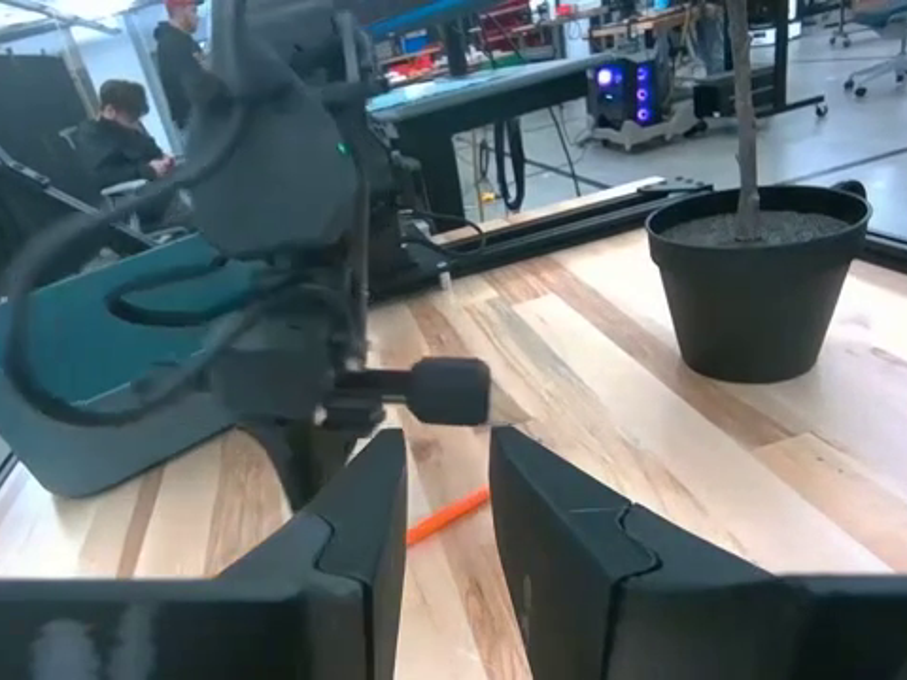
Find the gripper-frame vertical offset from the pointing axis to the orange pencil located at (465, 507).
Down 15.4 centimetres
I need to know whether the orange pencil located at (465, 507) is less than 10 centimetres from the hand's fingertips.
No
